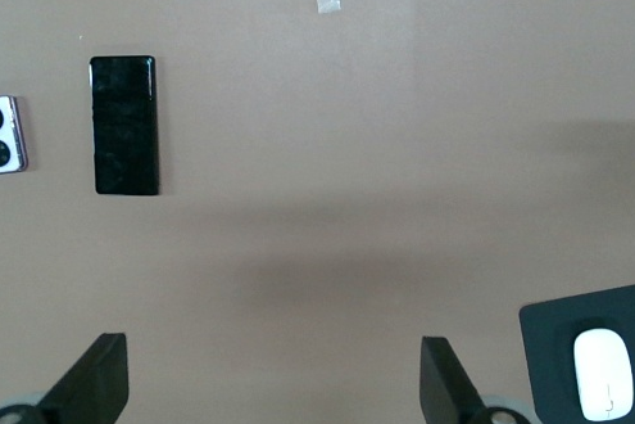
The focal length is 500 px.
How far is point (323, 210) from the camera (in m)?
0.564
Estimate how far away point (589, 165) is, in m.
0.543
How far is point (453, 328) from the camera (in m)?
0.575
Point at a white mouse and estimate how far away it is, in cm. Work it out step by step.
Pixel: (601, 352)
Edge pixels: (597, 328), (610, 419)
Span in pixels = √((610 − 597)² + (419 − 328)²) = 92 px
Physical span ≈ 10.6 cm
Distance = focal length × physical span ÷ span in pixels = 500 × 10.6 ÷ 92 = 57.6 cm
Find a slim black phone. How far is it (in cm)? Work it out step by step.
Pixel: (125, 91)
Edge pixels: (122, 57), (126, 194)
Span in pixels = √((126 − 122)² + (194 − 57)²) = 137 px
Physical span ≈ 15.4 cm
Distance = focal length × physical span ÷ span in pixels = 500 × 15.4 ÷ 137 = 56.2 cm
